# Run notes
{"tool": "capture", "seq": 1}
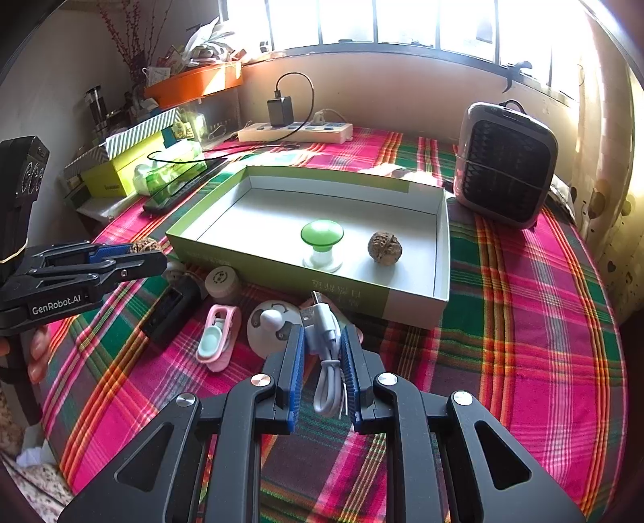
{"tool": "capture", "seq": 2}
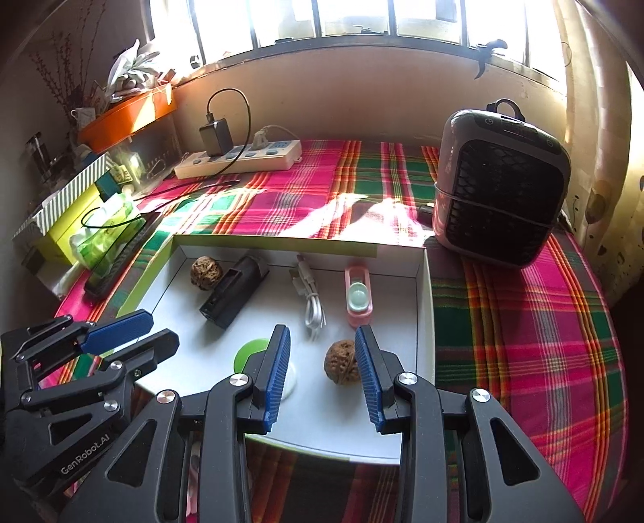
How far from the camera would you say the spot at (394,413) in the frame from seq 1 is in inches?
2.4 in

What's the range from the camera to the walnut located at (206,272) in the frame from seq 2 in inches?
7.7 in

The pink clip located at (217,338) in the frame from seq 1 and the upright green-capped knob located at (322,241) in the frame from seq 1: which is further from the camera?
the upright green-capped knob

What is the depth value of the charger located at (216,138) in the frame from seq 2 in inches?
14.4 in

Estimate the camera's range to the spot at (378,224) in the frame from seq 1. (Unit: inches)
9.4 in

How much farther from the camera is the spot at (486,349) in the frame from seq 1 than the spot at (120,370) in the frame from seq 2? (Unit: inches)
2.3 in

